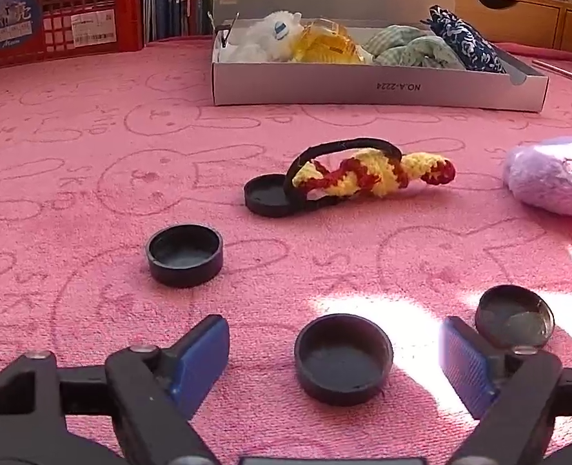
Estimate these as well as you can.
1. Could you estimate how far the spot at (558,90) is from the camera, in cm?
roughly 47.0 centimetres
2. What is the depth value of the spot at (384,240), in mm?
roughly 226 millimetres
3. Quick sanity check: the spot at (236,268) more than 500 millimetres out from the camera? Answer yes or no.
no
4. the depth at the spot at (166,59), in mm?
roughly 513 millimetres
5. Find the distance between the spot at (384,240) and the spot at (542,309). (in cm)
roughly 8.1 centimetres
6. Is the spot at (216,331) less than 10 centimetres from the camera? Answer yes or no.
no
